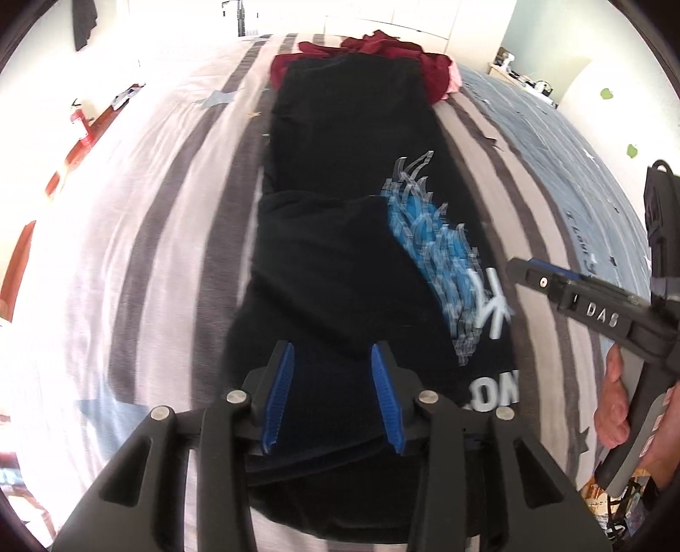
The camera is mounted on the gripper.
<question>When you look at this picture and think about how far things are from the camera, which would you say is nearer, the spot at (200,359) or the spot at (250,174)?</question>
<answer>the spot at (200,359)</answer>
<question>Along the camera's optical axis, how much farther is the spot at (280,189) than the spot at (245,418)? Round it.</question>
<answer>about 21cm</answer>
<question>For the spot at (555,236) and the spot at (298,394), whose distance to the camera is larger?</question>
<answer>the spot at (555,236)</answer>
